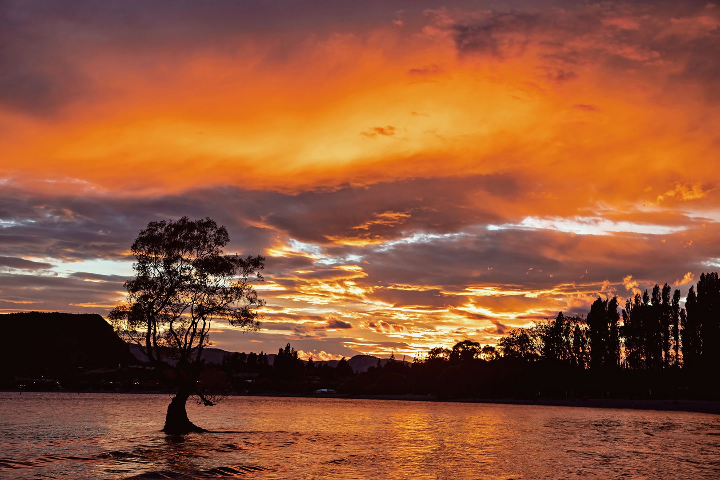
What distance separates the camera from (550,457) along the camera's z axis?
54.3m

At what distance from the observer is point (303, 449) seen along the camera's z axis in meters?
59.0

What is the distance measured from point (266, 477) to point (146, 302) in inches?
1113

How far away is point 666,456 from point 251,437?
47565mm

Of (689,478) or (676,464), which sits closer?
(689,478)

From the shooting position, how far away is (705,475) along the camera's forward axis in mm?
41500

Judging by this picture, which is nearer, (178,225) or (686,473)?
(686,473)

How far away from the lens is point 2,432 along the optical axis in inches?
3000

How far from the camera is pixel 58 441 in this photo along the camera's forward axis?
207ft

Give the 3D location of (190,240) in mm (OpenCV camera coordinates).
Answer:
(-18655, 73, 60500)

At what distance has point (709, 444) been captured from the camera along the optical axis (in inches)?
2532

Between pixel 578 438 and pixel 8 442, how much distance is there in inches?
2779

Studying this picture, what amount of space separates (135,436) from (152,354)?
16.9 meters

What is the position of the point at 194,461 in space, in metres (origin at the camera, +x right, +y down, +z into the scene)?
(-13.12, 17.57, 43.69)

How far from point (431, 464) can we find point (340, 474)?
11.4 meters

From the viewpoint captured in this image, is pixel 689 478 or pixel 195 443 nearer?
pixel 689 478

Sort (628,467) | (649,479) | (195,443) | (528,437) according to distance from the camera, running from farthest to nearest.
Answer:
(528,437) > (195,443) > (628,467) > (649,479)

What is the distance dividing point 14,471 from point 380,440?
46.2 m

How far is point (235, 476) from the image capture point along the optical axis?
38125mm

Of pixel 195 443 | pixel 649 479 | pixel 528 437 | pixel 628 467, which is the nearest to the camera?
pixel 649 479

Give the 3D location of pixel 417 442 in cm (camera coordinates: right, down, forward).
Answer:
(744, 2622, 7106)

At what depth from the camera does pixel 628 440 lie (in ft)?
238

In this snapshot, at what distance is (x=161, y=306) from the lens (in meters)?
59.0
